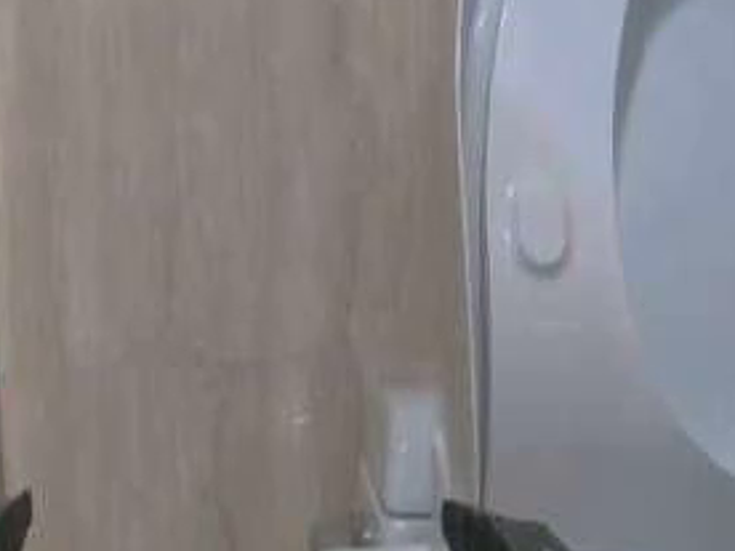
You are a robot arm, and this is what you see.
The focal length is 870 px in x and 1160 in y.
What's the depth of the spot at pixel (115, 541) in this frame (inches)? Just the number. 31.7
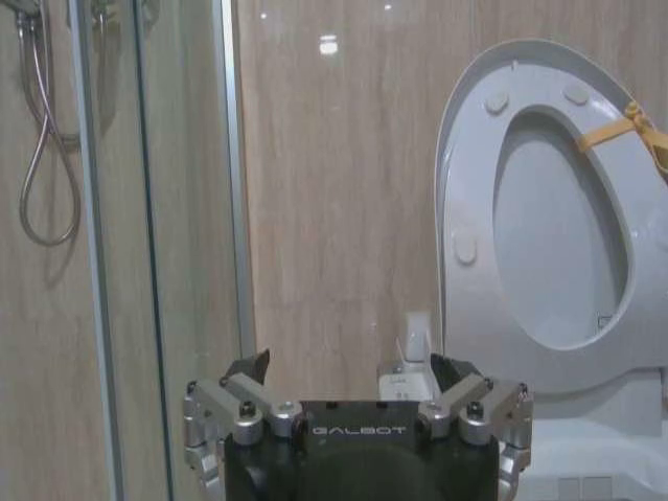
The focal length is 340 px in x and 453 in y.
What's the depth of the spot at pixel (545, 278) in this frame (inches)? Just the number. 22.5
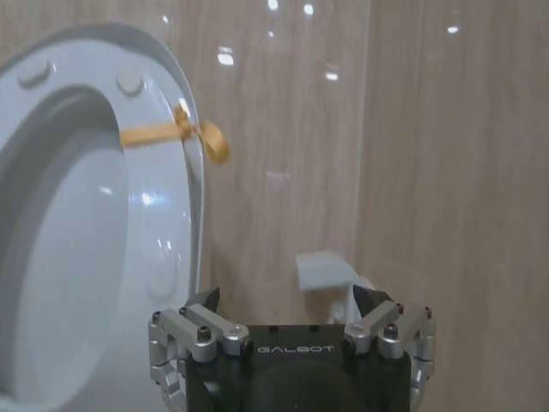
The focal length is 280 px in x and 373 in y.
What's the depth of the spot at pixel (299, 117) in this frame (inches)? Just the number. 26.0
